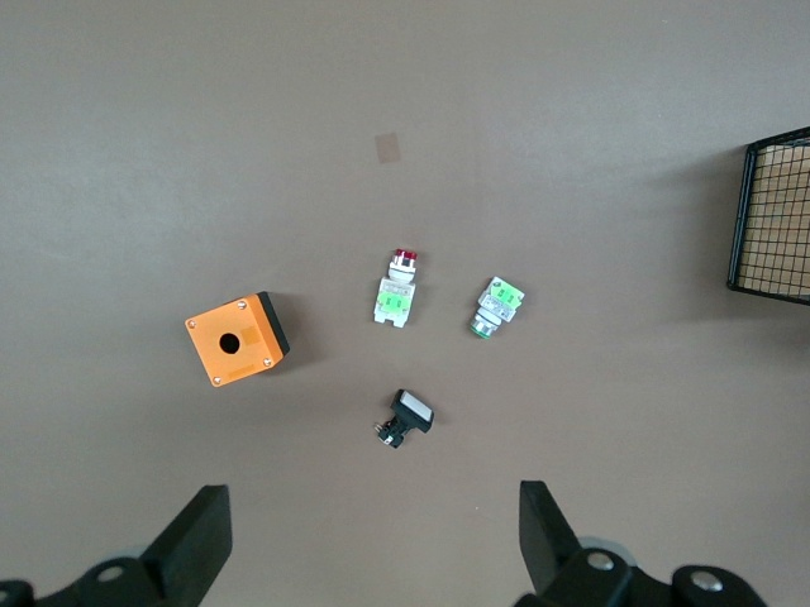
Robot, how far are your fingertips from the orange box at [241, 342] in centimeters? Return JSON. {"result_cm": 37.4}
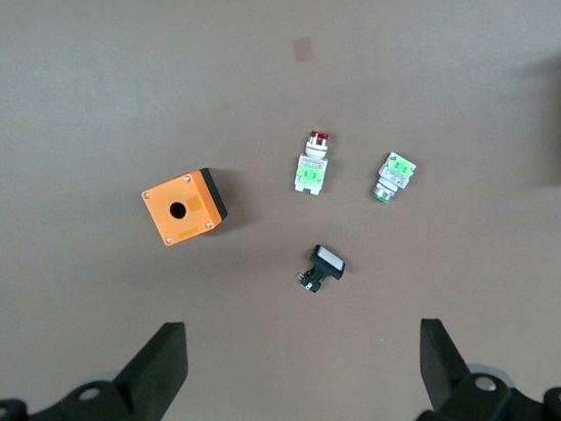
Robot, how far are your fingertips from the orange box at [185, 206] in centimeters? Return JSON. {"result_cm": 37.9}
